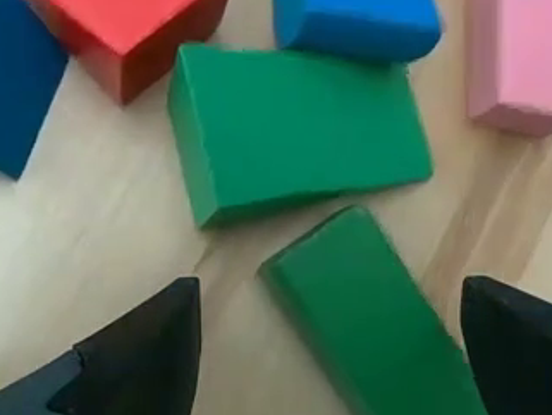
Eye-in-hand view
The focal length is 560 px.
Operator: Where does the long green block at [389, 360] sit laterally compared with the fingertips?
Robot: Right by 0.012 metres.
